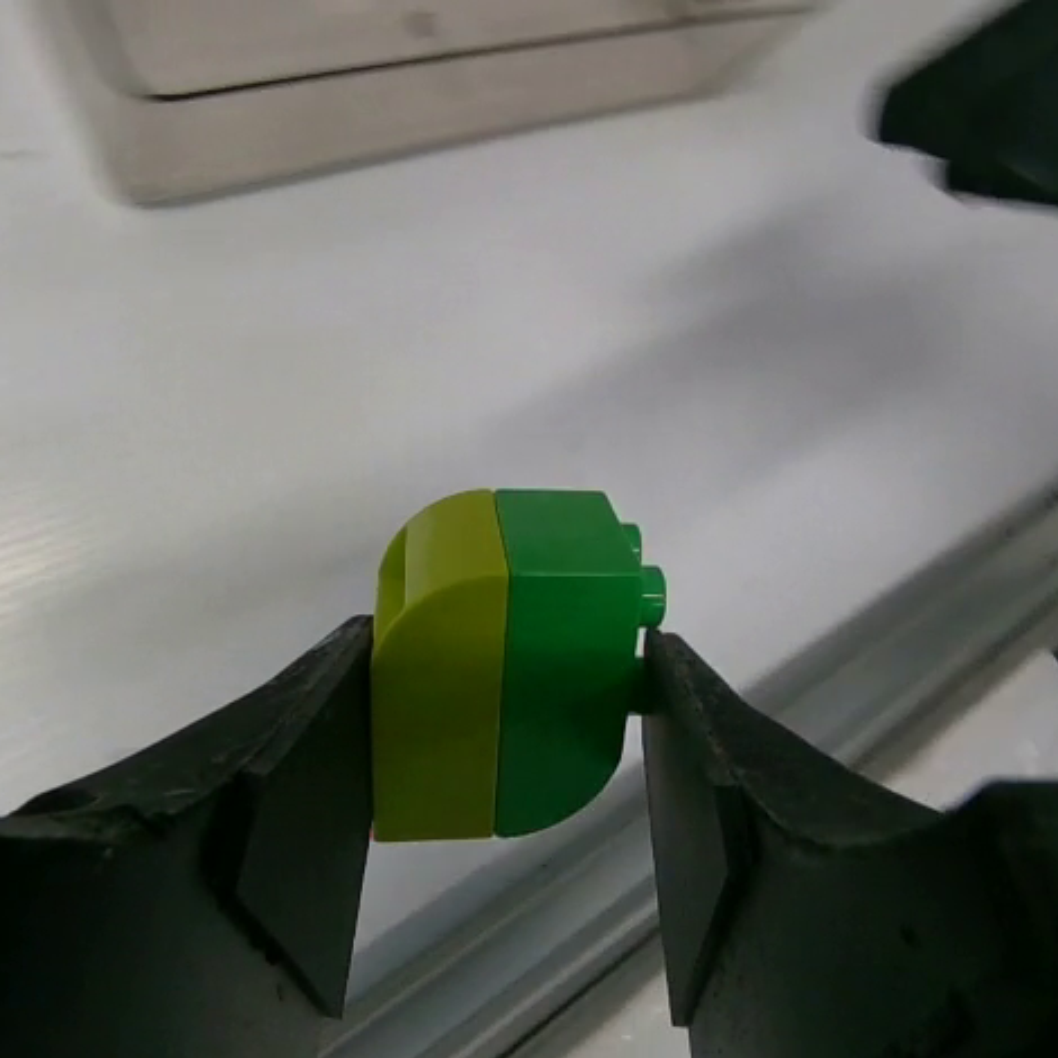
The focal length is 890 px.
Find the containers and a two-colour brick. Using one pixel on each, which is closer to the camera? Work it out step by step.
Containers: pixel (392, 68), depth ≈ 27.8 cm
Two-colour brick: pixel (500, 665), depth ≈ 12.8 cm
Depths: 12.8 < 27.8
Closer to the camera: two-colour brick
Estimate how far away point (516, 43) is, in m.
0.299
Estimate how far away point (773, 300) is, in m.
0.348
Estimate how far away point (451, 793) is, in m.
0.136
